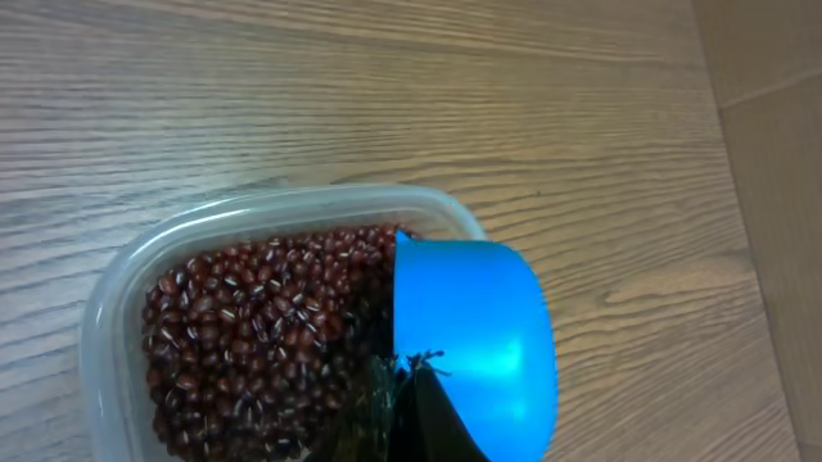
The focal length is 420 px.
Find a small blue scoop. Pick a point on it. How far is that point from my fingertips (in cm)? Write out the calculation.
Where the fingertips would meet: at (406, 381), depth ≈ 9.5 cm
Small blue scoop: at (469, 300), depth ≈ 10.4 cm
Ahead = object depth - fingertip depth = 10.4 - 9.5 = 0.9 cm
Right of the fingertips ≈ 1.6 cm
Down from the fingertips ≈ -1.7 cm
Distance = sqrt(ahead^2 + right^2 + down^2) = sqrt(0.9^2 + 1.6^2 + (-1.7)^2) = 2.5 cm
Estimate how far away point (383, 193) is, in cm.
17.6
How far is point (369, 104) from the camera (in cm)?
26.0
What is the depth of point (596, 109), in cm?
36.4
